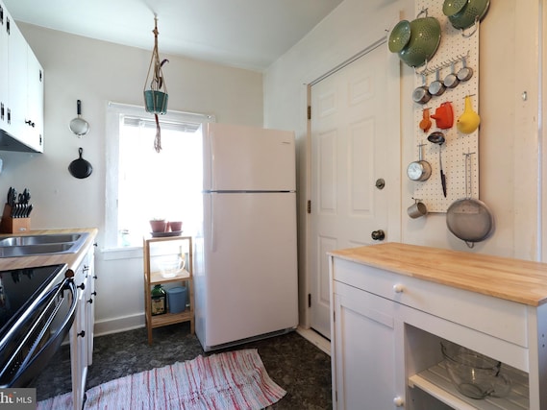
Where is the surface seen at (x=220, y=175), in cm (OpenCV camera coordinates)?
(-39, -22, 206)

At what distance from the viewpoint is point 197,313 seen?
7.52 feet

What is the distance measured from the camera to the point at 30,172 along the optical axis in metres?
2.18

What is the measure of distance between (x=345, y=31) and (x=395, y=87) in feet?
2.21

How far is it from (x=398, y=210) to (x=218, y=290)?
1.35 metres

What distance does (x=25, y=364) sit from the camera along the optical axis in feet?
1.86

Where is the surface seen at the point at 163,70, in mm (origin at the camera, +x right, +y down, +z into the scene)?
(-1021, -1257, 2619)

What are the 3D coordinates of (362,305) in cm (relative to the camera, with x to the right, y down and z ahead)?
(38, 43, 117)

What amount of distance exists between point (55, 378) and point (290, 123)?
91.4 inches

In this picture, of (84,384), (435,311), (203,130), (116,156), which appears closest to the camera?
(435,311)

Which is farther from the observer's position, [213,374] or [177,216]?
[177,216]

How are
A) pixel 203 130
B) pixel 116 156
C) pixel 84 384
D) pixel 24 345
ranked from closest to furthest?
pixel 24 345 < pixel 84 384 < pixel 203 130 < pixel 116 156

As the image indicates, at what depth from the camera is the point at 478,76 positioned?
122cm

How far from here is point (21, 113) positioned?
172cm

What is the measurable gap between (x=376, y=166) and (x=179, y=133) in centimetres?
190

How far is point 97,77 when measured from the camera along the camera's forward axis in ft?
7.82

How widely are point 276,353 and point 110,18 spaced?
9.11ft

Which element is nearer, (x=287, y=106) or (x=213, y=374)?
(x=213, y=374)

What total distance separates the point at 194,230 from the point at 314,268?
105 cm

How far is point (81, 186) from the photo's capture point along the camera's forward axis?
2.34 m

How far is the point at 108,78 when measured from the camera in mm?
2419

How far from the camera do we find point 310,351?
2.06 metres

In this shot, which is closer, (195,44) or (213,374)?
(213,374)
